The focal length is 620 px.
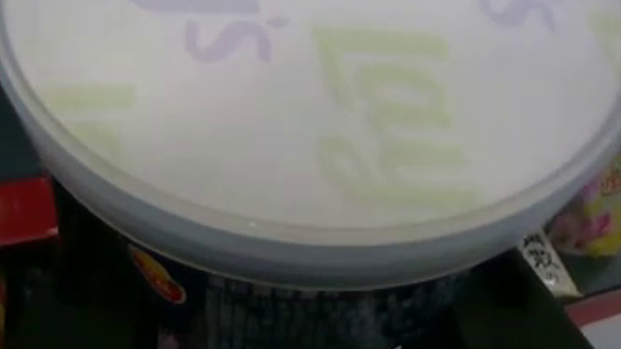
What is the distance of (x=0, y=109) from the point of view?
39.6 cm

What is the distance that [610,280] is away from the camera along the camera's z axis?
0.972m

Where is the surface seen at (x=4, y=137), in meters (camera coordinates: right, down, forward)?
(-0.198, -0.023, 0.374)

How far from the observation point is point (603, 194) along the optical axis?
930 mm

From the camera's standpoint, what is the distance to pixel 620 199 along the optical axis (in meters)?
0.945

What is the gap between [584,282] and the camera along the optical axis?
0.958 metres

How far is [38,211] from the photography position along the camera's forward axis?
1.163 ft

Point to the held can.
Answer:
(318,2)

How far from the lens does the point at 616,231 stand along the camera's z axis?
0.971 meters

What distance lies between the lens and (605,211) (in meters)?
0.946
